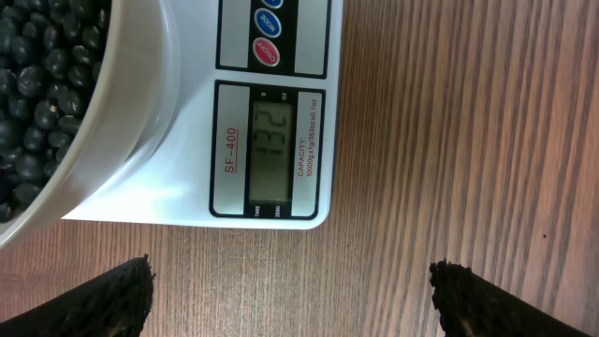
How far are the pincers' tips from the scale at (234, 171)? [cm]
7.4
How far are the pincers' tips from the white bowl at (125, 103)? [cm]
7.1
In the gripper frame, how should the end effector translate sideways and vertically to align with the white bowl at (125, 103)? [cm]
4.7 to the left; 5.2 up
